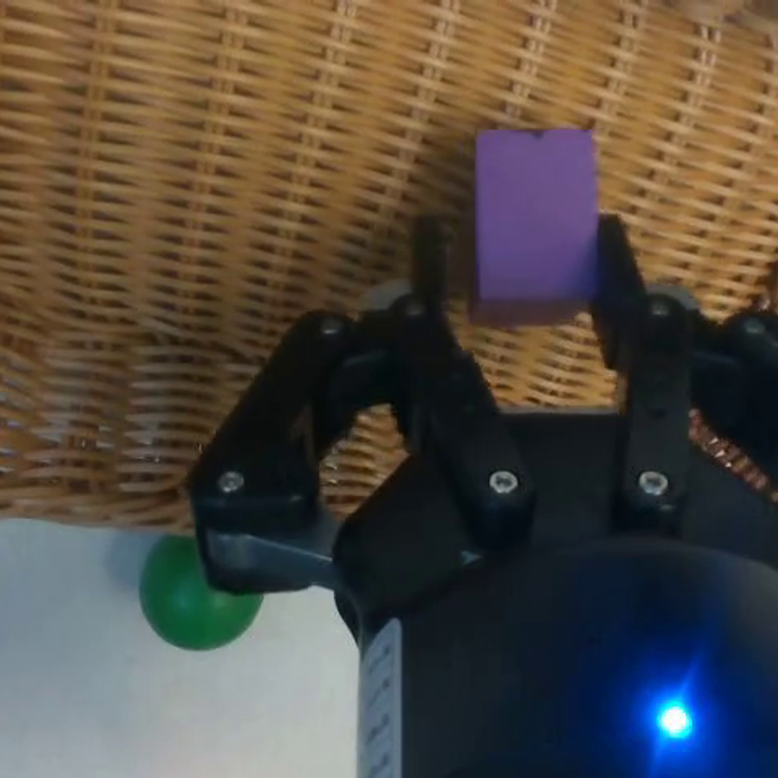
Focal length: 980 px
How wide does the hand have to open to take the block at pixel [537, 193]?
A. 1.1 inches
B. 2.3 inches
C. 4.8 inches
A
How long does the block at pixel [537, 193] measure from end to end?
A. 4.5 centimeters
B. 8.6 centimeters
A
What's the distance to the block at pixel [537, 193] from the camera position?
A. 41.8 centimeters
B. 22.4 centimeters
B
